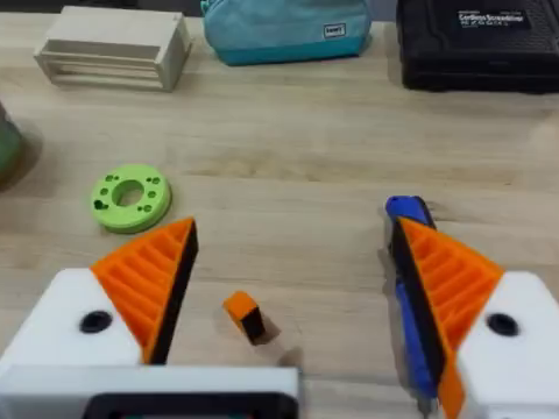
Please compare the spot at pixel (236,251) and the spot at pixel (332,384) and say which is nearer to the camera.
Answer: spot at pixel (332,384)
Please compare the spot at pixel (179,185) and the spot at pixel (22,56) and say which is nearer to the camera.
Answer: spot at pixel (179,185)
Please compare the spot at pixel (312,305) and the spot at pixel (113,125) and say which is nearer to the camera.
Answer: spot at pixel (312,305)
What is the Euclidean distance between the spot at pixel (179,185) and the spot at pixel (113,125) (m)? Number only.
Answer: 0.146
